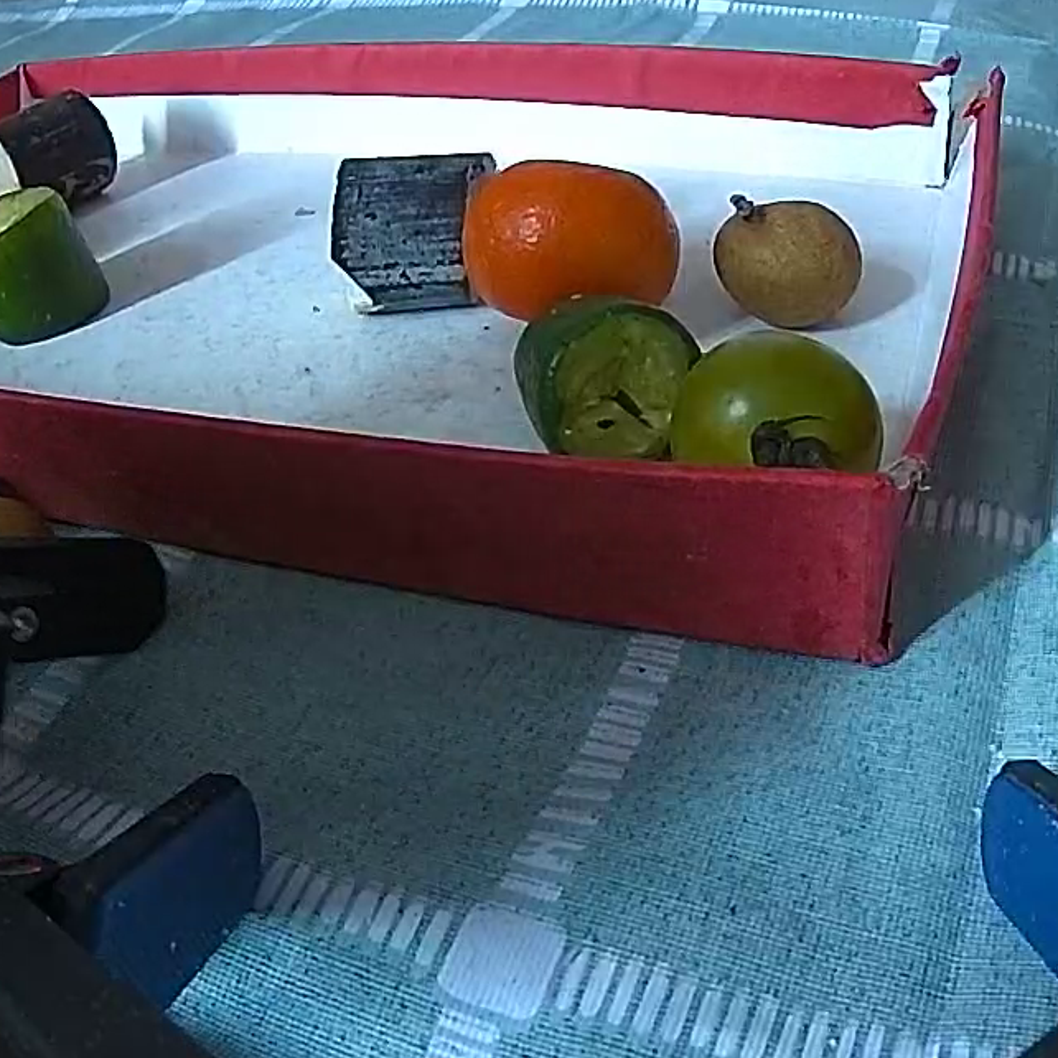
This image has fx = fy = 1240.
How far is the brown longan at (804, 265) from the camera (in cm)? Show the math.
Physical size ≈ 3.2 cm
Opposite edges: (713, 259), (863, 269)
Apparent size = sqrt((863 - 713)^2 + (269 - 259)^2) = 150 px
Distance = focal length * physical size / apparent size = 1240 * 3.2 / 150 = 26.5 cm
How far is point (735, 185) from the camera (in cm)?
32.1
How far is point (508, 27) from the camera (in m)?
0.482
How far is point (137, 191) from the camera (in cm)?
34.8
